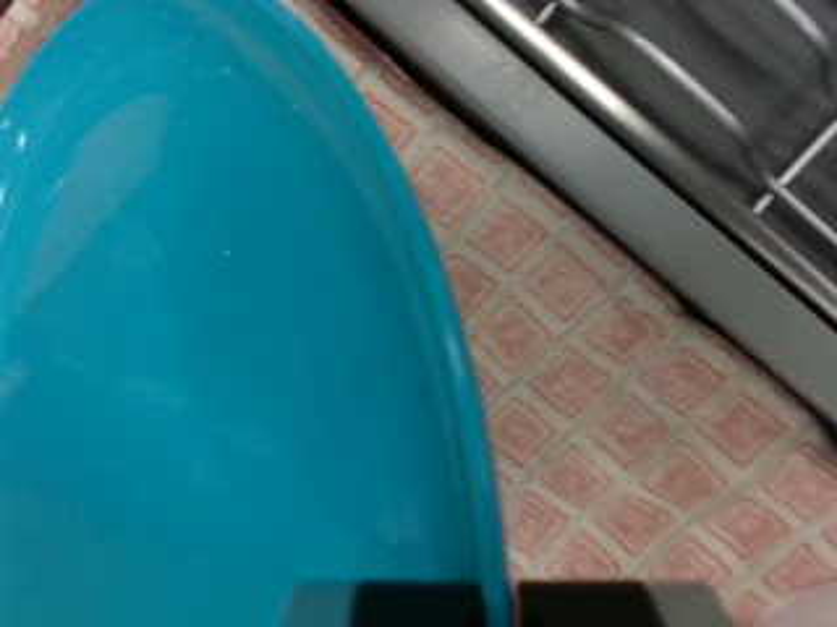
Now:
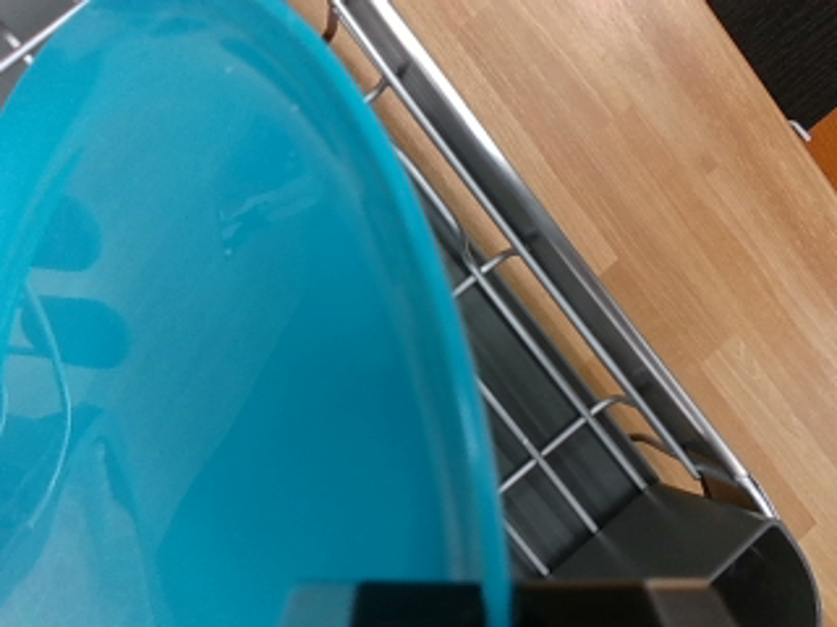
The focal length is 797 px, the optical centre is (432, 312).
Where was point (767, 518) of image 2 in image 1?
out of view
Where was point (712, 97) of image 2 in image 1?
out of view
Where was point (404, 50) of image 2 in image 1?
out of view
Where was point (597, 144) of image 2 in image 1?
out of view
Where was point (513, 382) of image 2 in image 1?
out of view
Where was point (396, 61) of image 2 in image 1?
out of view
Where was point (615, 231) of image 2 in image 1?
out of view
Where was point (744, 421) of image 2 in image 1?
out of view
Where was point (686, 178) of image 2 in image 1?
out of view
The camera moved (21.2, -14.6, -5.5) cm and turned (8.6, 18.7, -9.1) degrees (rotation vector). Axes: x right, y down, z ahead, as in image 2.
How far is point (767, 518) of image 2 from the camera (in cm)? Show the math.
Match in image 1: out of view, so can't triangulate
Estimated depth ≈ 28.5 cm
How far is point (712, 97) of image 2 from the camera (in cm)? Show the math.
Match in image 1: out of view, so can't triangulate
Estimated depth ≈ 42.3 cm
